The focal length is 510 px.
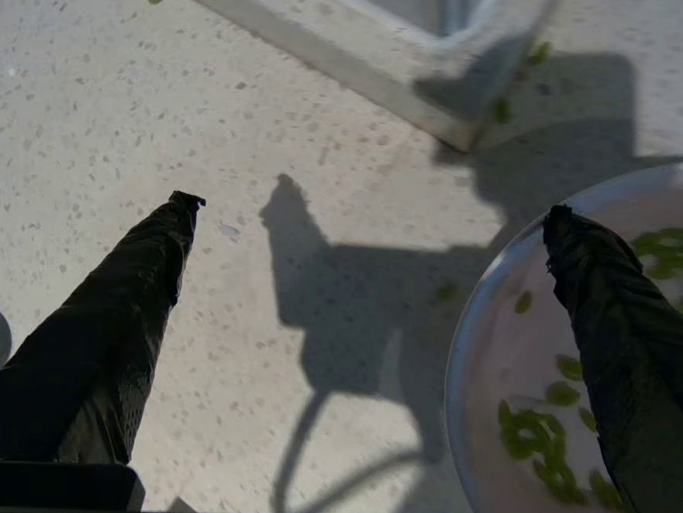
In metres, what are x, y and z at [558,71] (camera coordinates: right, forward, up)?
(0.075, 0.179, 0.064)

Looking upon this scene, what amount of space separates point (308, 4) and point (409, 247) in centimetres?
8.8

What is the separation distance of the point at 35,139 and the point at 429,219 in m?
0.17

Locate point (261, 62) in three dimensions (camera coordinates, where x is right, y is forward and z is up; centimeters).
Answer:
(-3.1, 19.7, 7.6)

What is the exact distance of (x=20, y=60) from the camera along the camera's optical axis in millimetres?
217

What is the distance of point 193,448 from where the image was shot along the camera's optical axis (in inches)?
7.91

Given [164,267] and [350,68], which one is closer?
[164,267]

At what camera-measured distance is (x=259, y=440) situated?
0.643 ft

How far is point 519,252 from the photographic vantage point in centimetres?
15.4

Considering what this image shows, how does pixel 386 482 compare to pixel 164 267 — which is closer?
pixel 164 267

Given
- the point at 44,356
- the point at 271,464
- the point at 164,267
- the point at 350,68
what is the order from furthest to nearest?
the point at 271,464, the point at 350,68, the point at 164,267, the point at 44,356

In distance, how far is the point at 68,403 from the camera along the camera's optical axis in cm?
7.1

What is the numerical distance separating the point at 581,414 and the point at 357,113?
13.2 cm

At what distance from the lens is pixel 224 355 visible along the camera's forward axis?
199mm

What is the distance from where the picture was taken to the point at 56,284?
213mm

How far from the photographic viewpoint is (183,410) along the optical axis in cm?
20.2

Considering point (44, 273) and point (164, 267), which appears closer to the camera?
point (164, 267)

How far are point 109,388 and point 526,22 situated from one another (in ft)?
0.46

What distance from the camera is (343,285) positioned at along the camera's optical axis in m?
0.19

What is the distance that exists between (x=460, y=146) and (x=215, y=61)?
4.03 inches

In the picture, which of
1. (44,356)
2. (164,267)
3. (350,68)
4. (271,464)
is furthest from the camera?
(271,464)

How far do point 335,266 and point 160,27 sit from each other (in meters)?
0.12

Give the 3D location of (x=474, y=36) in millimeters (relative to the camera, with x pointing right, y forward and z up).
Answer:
(37, 144, 62)
